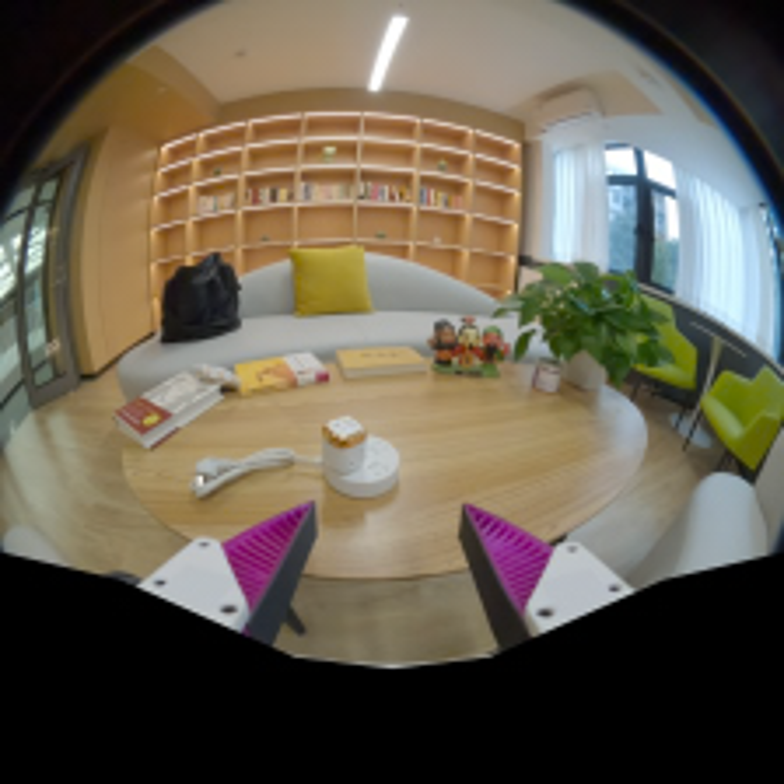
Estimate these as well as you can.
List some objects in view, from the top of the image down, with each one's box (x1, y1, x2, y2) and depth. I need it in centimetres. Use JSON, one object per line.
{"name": "wooden bookshelf", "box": [150, 112, 522, 315], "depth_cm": 259.2}
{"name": "yellow pillow", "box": [290, 245, 371, 315], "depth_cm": 144.7}
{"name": "black backpack", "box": [161, 252, 242, 343], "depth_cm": 99.1}
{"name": "grey sofa", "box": [119, 252, 518, 399], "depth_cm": 165.1}
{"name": "green potted plant", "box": [494, 262, 672, 388], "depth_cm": 57.8}
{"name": "colorful figurine", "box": [455, 315, 483, 368], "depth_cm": 73.0}
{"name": "colorful figurine", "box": [427, 318, 458, 368], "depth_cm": 72.0}
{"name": "colorful figurine", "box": [483, 326, 511, 364], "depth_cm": 72.5}
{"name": "yellow book", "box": [336, 346, 427, 378], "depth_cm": 74.3}
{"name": "yellow book", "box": [234, 354, 329, 396], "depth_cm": 67.5}
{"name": "small jar", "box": [532, 357, 560, 392], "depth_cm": 66.5}
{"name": "red and white book", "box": [112, 371, 224, 448], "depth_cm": 42.0}
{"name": "small jar", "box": [322, 416, 368, 476], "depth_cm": 33.7}
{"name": "white round power strip", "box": [322, 434, 399, 497], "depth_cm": 37.6}

